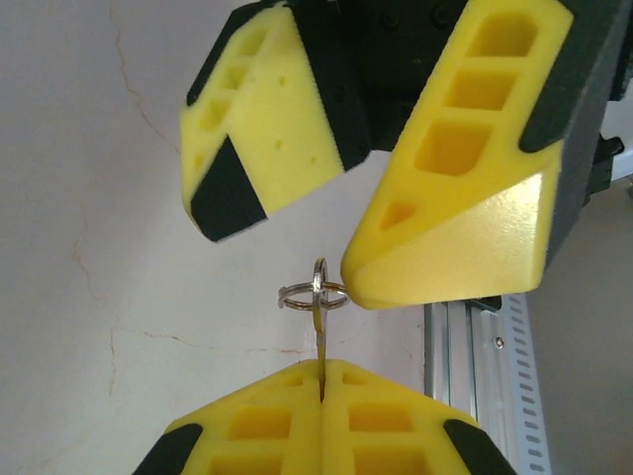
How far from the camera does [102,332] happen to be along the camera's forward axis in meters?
0.219

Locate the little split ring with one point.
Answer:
[314, 289]

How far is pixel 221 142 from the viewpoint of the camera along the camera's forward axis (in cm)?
9.8

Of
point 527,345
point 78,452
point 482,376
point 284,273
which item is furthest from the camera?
point 527,345

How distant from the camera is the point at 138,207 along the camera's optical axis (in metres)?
0.260

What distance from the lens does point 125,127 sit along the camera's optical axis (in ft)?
0.918

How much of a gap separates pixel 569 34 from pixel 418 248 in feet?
0.142

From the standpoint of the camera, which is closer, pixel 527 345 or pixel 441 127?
pixel 441 127

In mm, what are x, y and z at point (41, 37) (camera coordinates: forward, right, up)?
(279, -200, 144)

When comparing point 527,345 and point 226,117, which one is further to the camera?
point 527,345

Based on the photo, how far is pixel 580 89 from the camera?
59 mm

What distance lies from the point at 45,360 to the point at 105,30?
25.4 cm

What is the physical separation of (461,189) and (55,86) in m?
0.306

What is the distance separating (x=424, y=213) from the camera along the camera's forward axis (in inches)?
2.48

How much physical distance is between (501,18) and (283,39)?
0.057 metres

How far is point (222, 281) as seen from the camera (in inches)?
10.45

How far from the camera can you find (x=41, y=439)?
188 mm

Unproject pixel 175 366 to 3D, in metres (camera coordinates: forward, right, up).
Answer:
(0.230, -0.084, -0.077)
